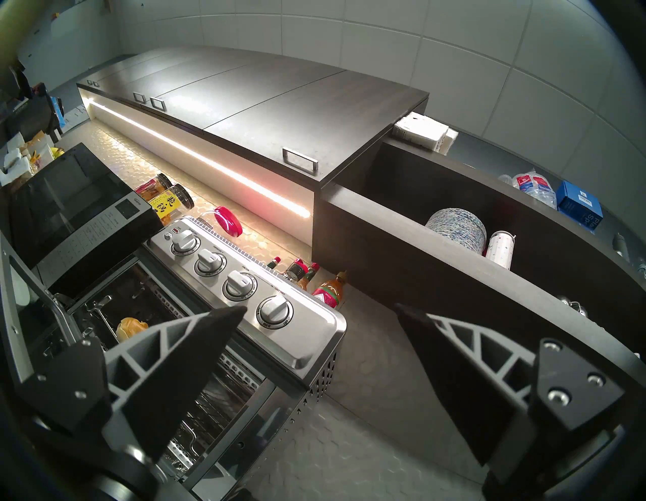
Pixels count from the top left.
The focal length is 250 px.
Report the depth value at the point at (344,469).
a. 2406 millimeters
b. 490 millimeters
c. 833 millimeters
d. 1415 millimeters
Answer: b.
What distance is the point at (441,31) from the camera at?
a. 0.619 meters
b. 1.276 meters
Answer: b.
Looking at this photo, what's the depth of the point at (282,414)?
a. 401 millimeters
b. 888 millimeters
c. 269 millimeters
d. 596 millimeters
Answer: c.
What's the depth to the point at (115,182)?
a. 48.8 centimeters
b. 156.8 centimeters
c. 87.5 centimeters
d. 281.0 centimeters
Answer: a.
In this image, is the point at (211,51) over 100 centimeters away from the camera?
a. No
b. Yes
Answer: b.
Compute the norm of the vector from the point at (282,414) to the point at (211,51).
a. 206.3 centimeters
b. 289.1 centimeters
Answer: a.
